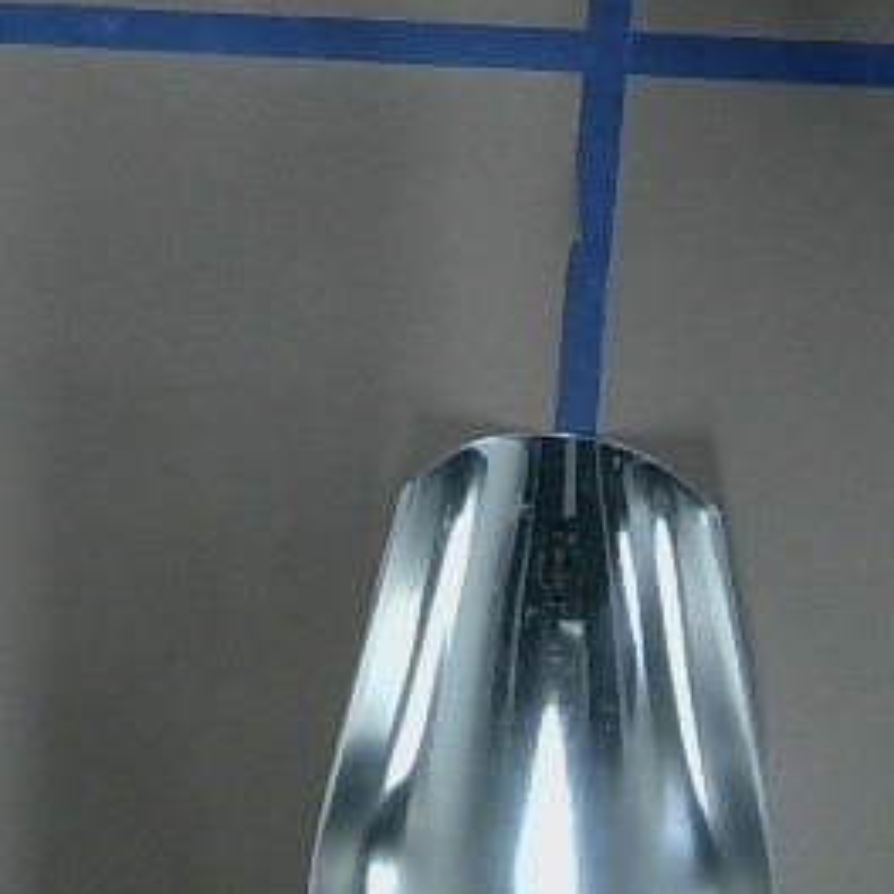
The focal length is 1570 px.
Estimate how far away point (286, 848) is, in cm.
37.7
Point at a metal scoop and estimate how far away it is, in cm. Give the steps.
Position in the image: (543, 875)
Edges: (323, 809), (763, 809)
Size in pixels = 763 - 323 = 440 px
True size ≈ 9.6 cm
Distance = focal length * true size / size in pixels = 1570 * 9.6 / 440 = 34.3 cm
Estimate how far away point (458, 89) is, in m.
0.370
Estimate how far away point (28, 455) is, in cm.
38.5
